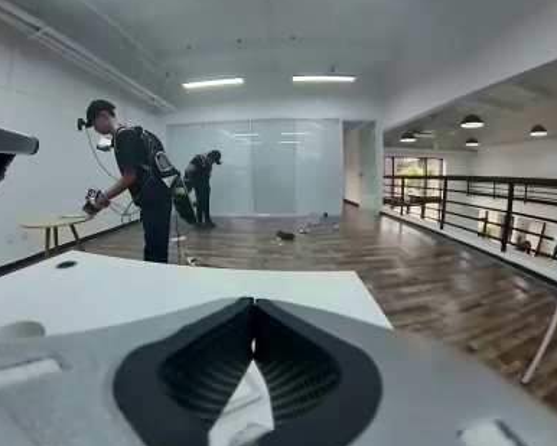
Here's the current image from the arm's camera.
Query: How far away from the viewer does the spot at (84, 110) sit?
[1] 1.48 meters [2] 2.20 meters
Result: [2]
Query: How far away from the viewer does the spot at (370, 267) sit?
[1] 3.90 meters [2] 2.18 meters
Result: [2]
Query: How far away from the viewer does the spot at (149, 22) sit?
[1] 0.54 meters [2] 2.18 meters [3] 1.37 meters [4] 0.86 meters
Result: [2]
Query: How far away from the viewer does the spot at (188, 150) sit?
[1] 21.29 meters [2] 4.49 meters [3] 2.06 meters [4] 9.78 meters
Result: [2]
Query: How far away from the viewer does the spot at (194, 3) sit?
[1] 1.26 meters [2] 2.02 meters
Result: [2]
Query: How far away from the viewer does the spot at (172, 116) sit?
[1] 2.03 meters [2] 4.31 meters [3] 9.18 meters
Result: [2]
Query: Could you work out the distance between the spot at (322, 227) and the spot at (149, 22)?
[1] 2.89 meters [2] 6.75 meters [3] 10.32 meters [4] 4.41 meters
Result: [4]
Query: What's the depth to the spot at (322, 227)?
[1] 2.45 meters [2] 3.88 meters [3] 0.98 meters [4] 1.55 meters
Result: [2]
